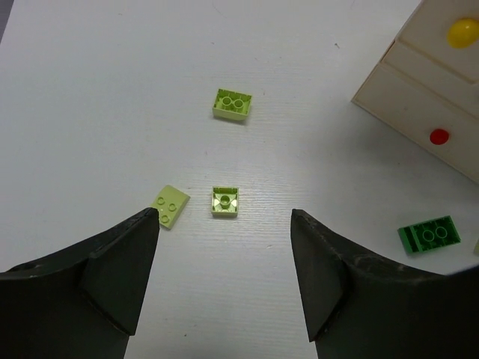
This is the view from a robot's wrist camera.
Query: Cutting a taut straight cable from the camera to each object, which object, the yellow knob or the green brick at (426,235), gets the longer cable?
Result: the green brick
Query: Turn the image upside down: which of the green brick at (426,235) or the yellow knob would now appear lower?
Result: the yellow knob
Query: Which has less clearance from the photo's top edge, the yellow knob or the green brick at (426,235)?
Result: the yellow knob
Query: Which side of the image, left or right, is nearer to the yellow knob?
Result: right
